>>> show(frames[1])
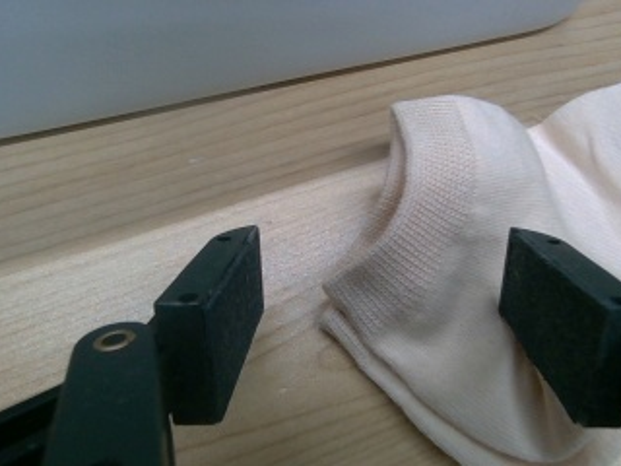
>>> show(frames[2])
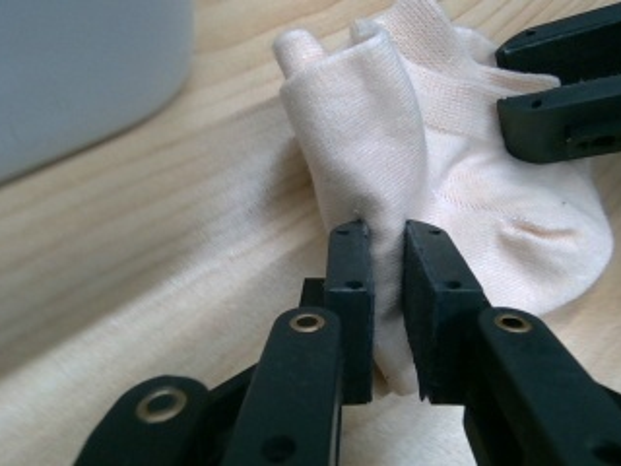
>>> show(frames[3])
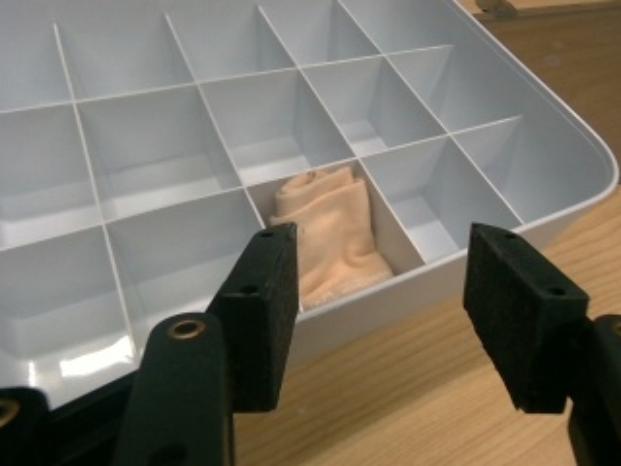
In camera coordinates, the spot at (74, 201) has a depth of 10.0 inches.
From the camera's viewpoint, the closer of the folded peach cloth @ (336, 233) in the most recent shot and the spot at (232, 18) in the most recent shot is the folded peach cloth @ (336, 233) in the most recent shot.
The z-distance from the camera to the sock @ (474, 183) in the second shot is 4.3 inches.
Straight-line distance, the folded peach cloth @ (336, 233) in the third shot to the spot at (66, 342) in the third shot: 5.5 inches.
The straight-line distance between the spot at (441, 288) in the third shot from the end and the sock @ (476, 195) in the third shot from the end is 0.9 inches.
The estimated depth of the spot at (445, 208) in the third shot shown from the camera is 10.3 inches.
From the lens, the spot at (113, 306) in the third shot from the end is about 4.6 inches away.
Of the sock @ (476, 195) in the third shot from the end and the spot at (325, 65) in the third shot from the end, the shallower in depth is the sock @ (476, 195) in the third shot from the end.
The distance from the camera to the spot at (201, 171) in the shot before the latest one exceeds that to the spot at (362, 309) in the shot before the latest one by 2.0 inches.
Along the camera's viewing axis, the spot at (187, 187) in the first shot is 5.3 inches out.
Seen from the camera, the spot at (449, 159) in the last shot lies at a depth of 9.6 inches.
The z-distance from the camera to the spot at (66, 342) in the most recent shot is 8.2 inches.
